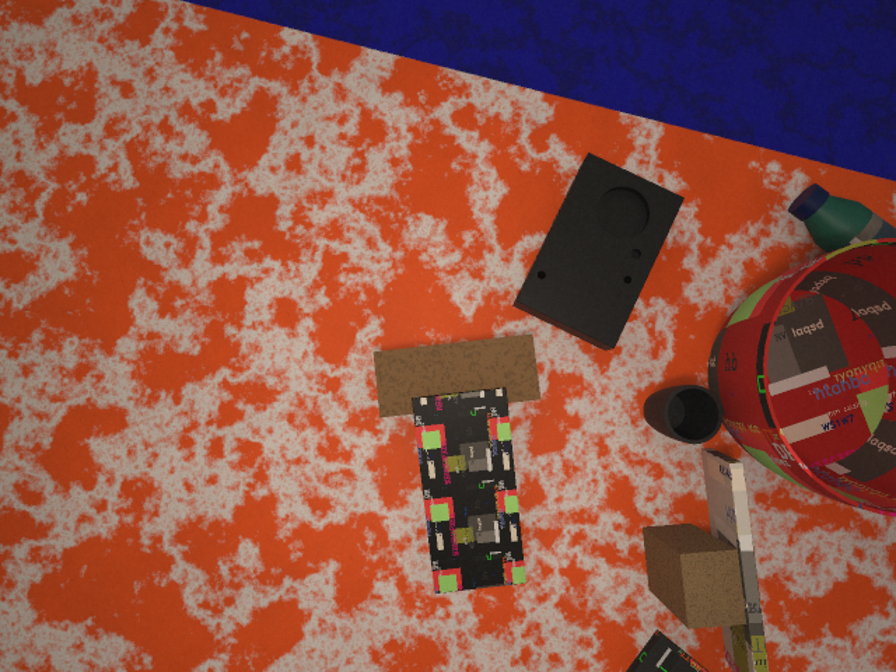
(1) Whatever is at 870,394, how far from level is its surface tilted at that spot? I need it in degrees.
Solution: ~0 deg
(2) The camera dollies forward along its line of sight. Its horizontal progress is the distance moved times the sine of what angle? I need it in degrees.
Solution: ~5 deg
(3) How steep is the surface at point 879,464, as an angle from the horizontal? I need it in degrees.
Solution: ~77 deg
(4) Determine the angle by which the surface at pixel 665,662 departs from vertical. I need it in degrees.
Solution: ~90 deg
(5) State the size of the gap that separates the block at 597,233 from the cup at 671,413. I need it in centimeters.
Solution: ~5.1 centimeters
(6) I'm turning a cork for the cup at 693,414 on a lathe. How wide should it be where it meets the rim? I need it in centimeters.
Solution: ~4.0 centimeters
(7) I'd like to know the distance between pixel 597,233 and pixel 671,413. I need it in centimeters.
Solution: ~16.9 centimeters
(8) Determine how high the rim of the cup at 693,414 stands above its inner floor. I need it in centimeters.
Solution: ~5.4 centimeters
